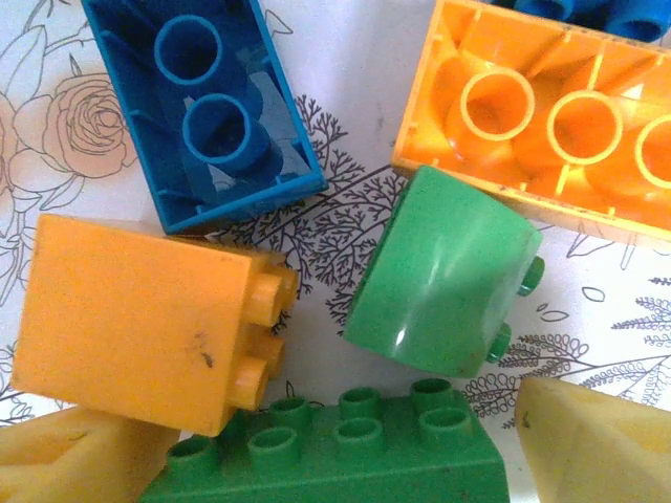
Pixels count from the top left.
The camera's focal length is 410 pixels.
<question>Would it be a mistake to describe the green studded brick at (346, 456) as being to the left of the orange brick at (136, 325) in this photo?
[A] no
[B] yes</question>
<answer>[B]</answer>
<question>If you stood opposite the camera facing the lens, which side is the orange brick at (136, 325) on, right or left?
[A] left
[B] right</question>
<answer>[B]</answer>
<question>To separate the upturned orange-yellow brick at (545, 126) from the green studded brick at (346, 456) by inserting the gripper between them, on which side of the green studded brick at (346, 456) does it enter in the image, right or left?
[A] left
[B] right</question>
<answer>[B]</answer>
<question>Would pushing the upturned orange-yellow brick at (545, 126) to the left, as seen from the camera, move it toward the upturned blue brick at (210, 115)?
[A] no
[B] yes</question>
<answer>[B]</answer>
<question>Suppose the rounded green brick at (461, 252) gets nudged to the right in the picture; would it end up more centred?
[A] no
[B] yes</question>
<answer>[A]</answer>
